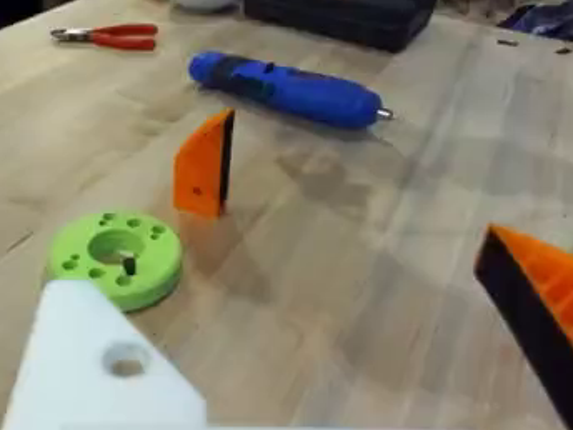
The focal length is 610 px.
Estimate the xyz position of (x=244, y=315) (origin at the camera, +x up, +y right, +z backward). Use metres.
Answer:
(-0.065, -0.028, -0.394)

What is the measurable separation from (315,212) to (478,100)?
31.4cm

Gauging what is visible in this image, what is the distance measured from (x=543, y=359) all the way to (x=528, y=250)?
3.2cm

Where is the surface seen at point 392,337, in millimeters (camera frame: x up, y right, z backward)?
(-78, 66, -399)

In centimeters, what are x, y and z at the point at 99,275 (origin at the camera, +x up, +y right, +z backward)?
(-4.0, -12.2, -38.3)

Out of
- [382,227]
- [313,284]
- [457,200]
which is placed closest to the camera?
[313,284]

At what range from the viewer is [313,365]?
0.370m

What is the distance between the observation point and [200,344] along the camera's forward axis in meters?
0.369

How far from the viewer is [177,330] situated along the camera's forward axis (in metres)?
0.375

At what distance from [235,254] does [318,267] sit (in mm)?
61

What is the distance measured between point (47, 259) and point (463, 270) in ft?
0.982

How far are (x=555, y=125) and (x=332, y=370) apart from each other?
17.53 inches

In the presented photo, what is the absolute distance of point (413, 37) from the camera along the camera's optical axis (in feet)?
2.772

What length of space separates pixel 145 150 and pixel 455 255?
0.908 feet

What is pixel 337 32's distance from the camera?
822 millimetres

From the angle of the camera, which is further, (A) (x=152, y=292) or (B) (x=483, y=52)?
(B) (x=483, y=52)

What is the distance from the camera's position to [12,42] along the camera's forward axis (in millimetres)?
710

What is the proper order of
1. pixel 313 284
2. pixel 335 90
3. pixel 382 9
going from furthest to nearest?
pixel 382 9
pixel 335 90
pixel 313 284

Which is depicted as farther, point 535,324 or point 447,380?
point 447,380

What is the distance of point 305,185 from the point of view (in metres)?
0.529

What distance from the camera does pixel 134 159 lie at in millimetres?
530

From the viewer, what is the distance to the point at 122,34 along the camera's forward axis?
29.57 inches

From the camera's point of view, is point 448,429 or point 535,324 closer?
point 535,324
